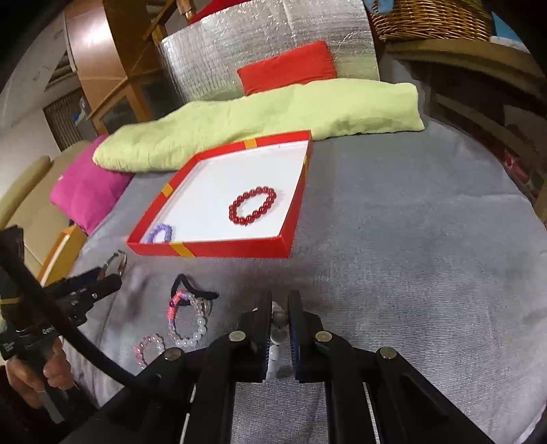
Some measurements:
Input: Which is the far one, the shallow red box seen at column 219, row 247 or point column 296, row 319?
Output: the shallow red box seen at column 219, row 247
Input: How far is it from the shallow red box seen at column 219, row 247 over to the pale green folded cloth seen at column 259, row 116 (centimetres)? No need to be exact. Spell it out.
Output: thirty-three centimetres
Input: How far away does point column 244, row 322 sit from the point where this was shot (centimetres)? No need to be exact. Spell it out.
Output: nine centimetres
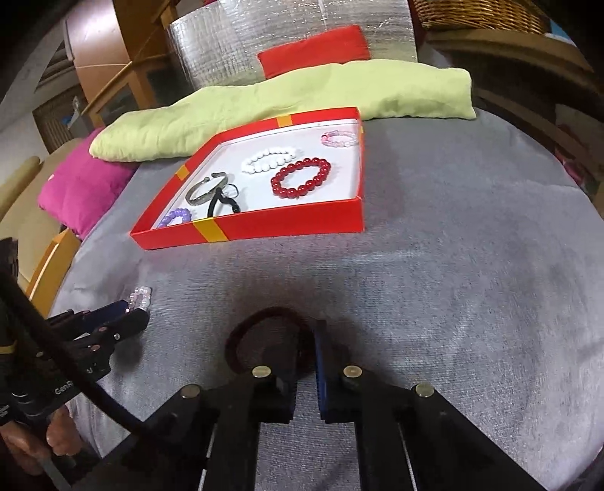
Input: Which is the far one, point column 180, row 349 or point column 419, row 361?
Output: point column 180, row 349
Input: How far is it from point column 180, row 349 over to point column 419, row 361 (centimetres)? No need to be exact. Spell it out.
Output: fifteen centimetres
Input: How far away does point column 413, row 394 sit from the point where this was shot (centimetres)? No need to be exact. Spell it out.
Output: seven centimetres
